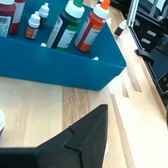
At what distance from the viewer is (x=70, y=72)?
0.971 ft

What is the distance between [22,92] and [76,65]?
0.268 feet

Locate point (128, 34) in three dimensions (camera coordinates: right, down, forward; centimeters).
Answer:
(15.2, -16.9, 63.2)

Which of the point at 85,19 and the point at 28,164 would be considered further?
the point at 85,19

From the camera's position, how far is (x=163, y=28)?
860 mm

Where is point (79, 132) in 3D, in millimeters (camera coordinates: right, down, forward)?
(-1, 18, 73)

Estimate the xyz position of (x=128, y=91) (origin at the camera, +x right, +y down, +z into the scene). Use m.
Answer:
(0.093, 0.016, 0.393)

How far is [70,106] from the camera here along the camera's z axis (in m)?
0.298

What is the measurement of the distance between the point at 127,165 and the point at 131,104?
13.3 cm

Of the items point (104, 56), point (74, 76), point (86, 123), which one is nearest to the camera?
point (86, 123)

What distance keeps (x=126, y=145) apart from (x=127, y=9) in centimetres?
63.5

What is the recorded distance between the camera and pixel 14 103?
0.262 m

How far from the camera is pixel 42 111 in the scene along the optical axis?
271 millimetres

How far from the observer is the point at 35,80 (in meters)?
0.299

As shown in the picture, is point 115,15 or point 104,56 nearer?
point 104,56

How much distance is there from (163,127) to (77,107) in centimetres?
18.5

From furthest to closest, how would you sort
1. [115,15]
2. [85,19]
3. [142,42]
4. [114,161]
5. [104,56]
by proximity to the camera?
[142,42] → [115,15] → [85,19] → [104,56] → [114,161]

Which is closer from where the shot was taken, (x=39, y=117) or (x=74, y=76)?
(x=39, y=117)

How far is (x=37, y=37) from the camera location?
1.246ft

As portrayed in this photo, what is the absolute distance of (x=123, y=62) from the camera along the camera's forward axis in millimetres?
318

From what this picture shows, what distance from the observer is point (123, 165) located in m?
0.263

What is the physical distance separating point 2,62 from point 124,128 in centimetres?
20.3

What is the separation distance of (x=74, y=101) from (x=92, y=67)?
2.42 inches
